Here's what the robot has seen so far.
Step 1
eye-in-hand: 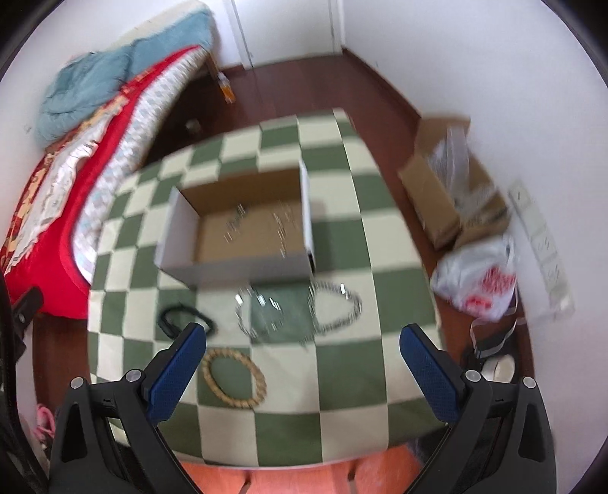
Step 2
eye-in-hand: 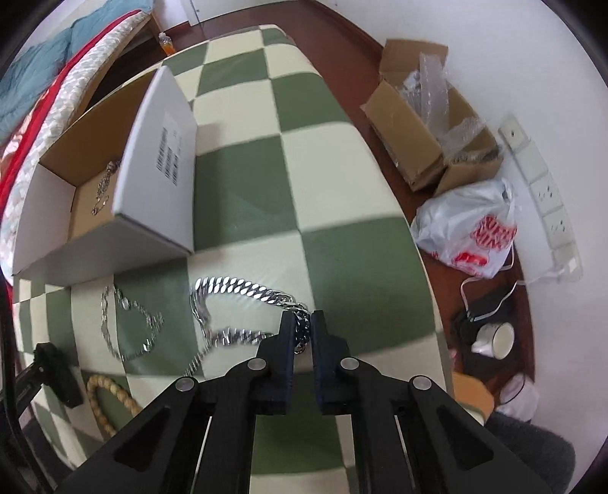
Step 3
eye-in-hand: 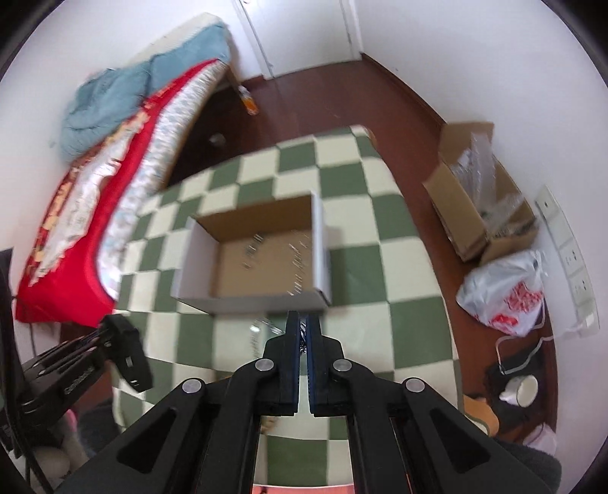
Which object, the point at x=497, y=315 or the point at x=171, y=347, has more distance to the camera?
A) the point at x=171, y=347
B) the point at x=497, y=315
B) the point at x=497, y=315
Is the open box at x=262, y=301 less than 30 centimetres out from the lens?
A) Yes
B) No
A) Yes
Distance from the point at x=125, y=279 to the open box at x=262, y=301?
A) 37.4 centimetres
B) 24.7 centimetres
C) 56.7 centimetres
A) 37.4 centimetres
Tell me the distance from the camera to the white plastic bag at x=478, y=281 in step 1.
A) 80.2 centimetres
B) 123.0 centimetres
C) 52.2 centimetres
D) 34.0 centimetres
C) 52.2 centimetres
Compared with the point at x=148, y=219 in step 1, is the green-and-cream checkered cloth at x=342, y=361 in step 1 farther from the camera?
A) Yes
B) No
B) No
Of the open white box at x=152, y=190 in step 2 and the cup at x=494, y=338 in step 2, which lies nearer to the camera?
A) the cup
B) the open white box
B) the open white box
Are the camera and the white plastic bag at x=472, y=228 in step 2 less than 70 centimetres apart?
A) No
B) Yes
B) Yes
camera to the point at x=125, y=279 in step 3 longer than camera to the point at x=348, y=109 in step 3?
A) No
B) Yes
A) No
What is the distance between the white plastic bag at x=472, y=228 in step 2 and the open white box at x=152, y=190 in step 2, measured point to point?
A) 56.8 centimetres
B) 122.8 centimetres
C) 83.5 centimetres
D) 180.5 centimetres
A) 56.8 centimetres
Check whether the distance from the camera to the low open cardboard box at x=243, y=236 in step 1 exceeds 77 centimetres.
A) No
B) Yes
A) No
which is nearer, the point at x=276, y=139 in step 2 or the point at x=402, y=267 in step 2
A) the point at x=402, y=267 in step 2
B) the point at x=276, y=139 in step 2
A) the point at x=402, y=267 in step 2
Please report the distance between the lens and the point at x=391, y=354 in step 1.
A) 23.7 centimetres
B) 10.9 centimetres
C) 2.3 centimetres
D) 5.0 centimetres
A) 23.7 centimetres
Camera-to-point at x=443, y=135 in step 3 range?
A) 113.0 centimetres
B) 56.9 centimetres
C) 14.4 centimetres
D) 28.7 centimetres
B) 56.9 centimetres
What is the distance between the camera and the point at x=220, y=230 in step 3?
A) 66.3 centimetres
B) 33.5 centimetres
B) 33.5 centimetres
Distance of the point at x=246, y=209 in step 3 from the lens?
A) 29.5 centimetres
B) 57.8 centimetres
A) 29.5 centimetres
